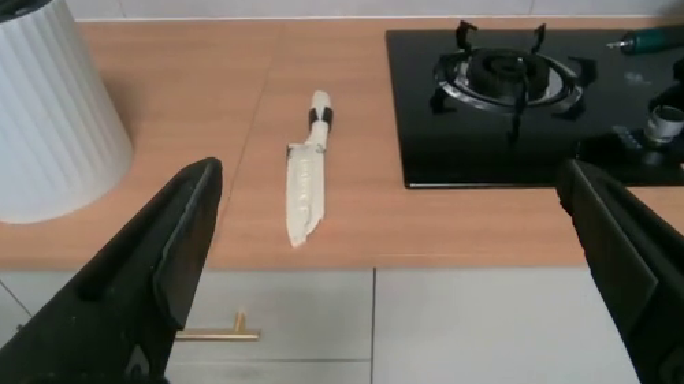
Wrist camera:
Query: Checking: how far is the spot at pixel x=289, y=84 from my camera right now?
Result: Roughly 64.7 cm from the viewpoint.
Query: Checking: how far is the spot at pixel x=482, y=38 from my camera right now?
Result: Roughly 72.1 cm from the viewpoint.
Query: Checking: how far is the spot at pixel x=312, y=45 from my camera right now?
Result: Roughly 72.7 cm from the viewpoint.
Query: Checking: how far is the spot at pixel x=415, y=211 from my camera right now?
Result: Roughly 47.1 cm from the viewpoint.
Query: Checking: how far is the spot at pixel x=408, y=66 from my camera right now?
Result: Roughly 66.3 cm from the viewpoint.
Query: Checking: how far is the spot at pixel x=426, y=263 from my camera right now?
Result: Roughly 43.4 cm from the viewpoint.
